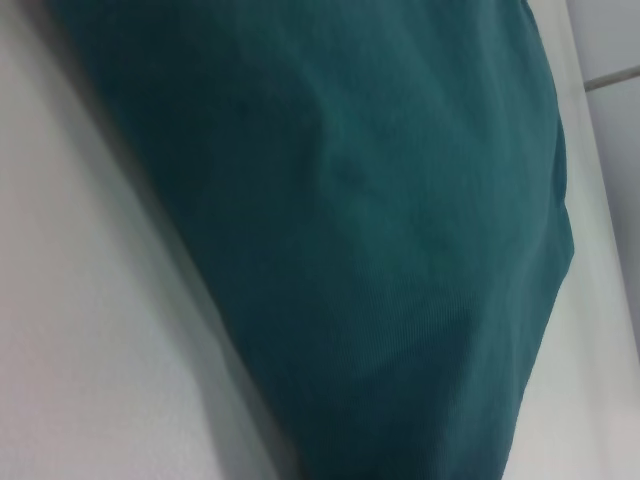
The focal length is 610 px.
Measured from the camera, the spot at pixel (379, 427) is 17.0 centimeters away.
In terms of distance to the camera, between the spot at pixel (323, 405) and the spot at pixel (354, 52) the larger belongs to the spot at pixel (323, 405).
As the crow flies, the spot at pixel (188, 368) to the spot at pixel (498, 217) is 10.2 centimeters.
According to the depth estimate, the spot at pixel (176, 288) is 16.0 centimeters from the camera.
